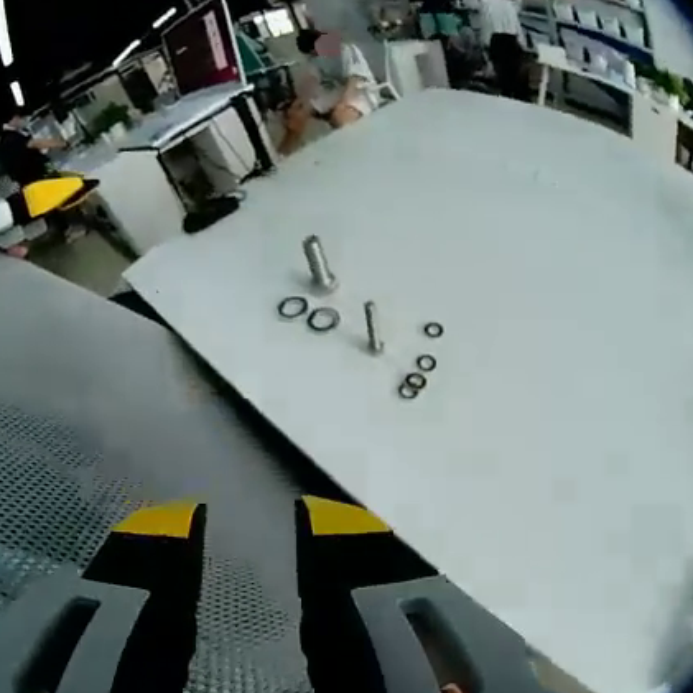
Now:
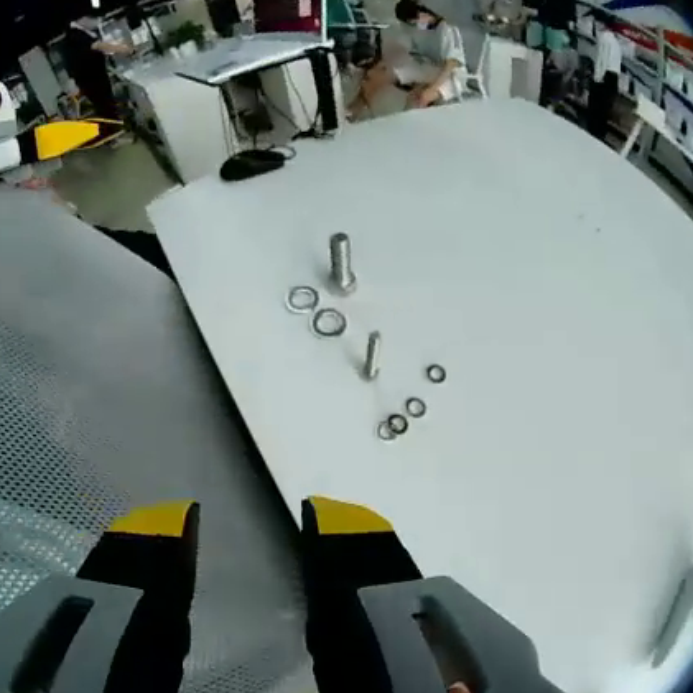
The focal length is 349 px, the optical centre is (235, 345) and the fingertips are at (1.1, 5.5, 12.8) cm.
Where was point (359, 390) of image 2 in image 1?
[369, 365]
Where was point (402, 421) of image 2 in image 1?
[419, 377]
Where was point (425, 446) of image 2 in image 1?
[443, 399]
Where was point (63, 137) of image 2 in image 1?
[51, 193]
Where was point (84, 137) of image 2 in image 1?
[70, 190]
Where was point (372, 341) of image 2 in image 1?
[369, 311]
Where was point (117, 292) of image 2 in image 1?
[118, 338]
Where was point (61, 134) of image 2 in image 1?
[49, 190]
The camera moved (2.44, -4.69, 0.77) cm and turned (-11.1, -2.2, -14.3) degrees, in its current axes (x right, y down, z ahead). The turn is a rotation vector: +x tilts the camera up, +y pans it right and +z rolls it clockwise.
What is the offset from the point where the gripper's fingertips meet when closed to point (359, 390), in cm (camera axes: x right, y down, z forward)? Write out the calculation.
In image 1: (369, 365)
Lens distortion: small
With the camera's turn undone = (369, 365) rotated by (11.1, 2.2, 14.3) degrees = (383, 332)
Parallax in y = 332 − 390 = -58 px
Pixels from centre = 332 − 345 = -13 px
Depth = (focal length × move down − pixels from centre × move ahead) / parallax = (349 × (-4.69) − (-13) × 0.77) / (-58) = (-1636.81 − (-10.01)) / (-58) = -1626.8 / (-58) = 28.0 cm
Right of the camera ≈ 10.6 cm
Down from the camera ≈ 3.8 cm
Offset = (right, down, depth) − fingertips = (10.6, 3.8, 28.0) − (1.1, 5.5, 12.8) = (9.5, -1.7, 15.2) cm
Between the fingers? no
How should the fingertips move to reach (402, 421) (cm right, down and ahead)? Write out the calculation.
In image 1: (419, 377)
Lens distortion: large, but it mostly cancels out here
With the camera's turn undone = (419, 377) rotated by (11.1, 2.2, 14.3) degrees = (429, 357)
Parallax in y = 357 − 421 = -64 px
Pixels from centre = 357 − 345 = 12 px
Depth = (focal length × move down − pixels from centre × move ahead) / parallax = (349 × (-4.69) − 12 × 0.77) / (-64) = (-1636.81 − 9.24) / (-64) = -1646.05 / (-64) = 25.7 cm
Right of the camera ≈ 13.6 cm
Down from the camera ≈ 6.2 cm
Offset = (right, down, depth) − fingertips = (13.6, 6.2, 25.7) − (1.1, 5.5, 12.8) = (12.5, 0.7, 12.9) cm
Between the fingers? no
